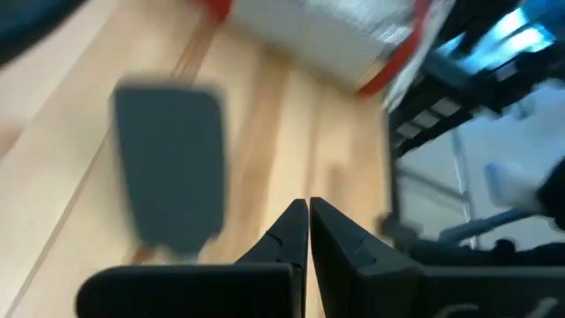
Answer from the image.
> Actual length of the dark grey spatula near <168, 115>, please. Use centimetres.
11.6 centimetres
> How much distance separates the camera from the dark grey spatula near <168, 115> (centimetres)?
19.8 centimetres
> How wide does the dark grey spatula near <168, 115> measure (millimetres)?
66 millimetres
